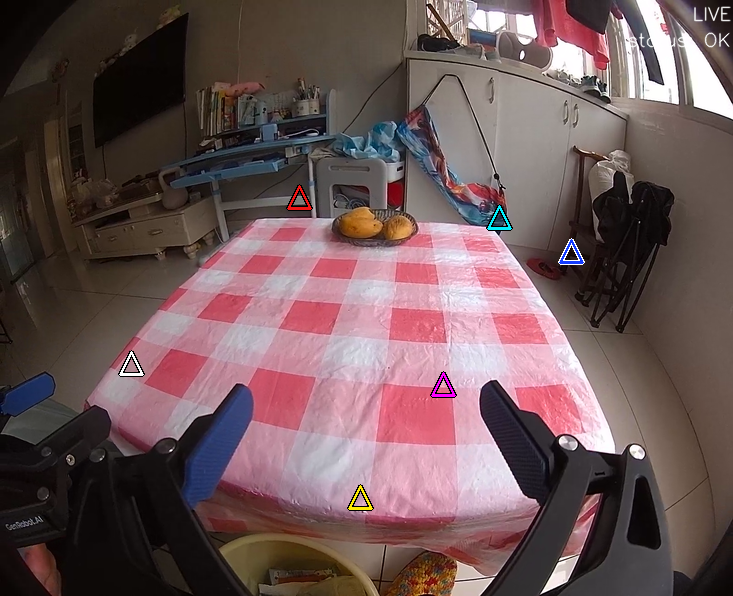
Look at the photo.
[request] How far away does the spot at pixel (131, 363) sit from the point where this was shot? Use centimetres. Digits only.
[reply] 21.9
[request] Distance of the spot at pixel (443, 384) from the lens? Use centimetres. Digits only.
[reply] 21.8
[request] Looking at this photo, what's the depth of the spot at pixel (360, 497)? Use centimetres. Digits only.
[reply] 14.4
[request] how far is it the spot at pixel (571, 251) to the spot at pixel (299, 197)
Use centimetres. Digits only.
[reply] 142.1
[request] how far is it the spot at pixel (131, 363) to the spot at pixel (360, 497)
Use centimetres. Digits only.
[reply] 26.4
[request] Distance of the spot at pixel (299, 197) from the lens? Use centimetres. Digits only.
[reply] 129.6
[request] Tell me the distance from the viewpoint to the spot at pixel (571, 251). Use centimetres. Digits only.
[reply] 115.1
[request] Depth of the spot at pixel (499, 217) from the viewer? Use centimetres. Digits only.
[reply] 113.2
